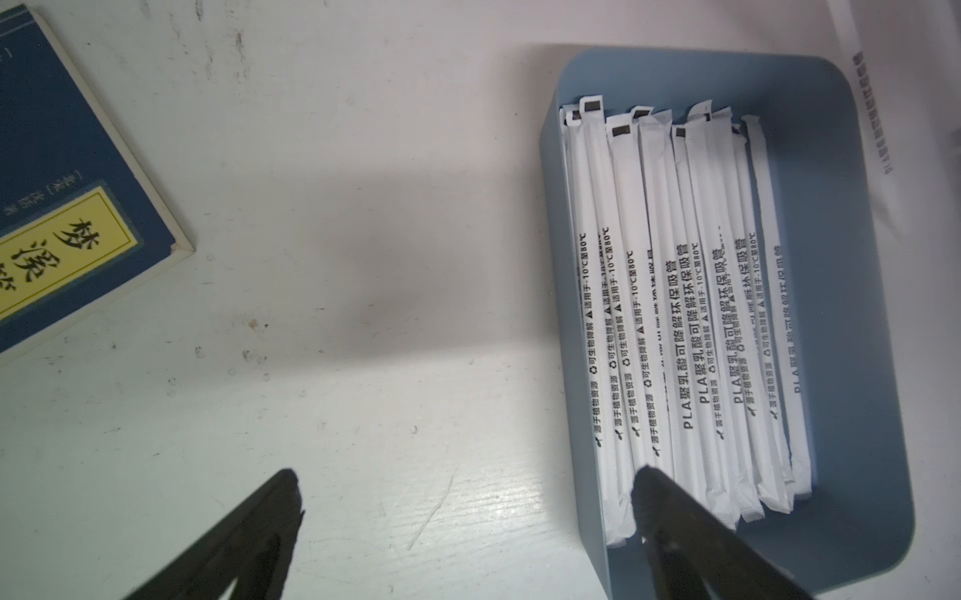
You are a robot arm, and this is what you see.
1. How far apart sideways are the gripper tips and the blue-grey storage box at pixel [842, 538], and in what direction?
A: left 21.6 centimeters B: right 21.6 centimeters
B
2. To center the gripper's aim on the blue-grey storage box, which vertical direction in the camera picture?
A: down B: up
A
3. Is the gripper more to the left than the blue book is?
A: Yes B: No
B
